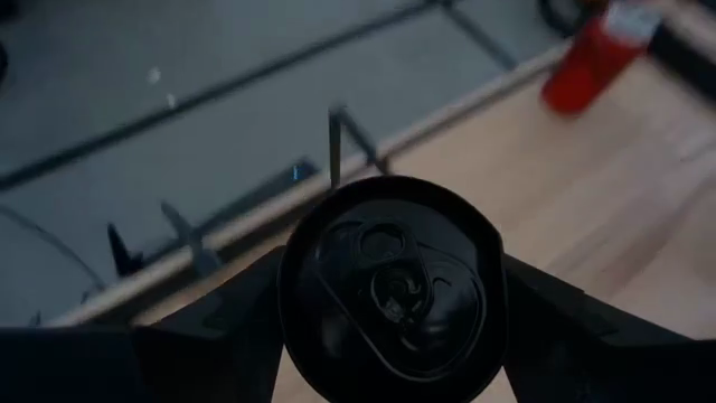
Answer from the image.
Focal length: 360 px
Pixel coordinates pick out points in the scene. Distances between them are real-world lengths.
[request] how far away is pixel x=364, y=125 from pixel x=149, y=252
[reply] 1.000 m.
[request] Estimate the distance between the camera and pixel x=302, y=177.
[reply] 0.855 m.
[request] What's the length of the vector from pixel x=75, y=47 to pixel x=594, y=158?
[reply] 2.056 m.
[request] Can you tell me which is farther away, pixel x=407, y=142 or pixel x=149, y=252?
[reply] Pixel x=149, y=252.
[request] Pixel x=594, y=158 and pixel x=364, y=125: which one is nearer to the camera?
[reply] Pixel x=594, y=158.
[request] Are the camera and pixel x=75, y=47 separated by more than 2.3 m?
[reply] Nope.
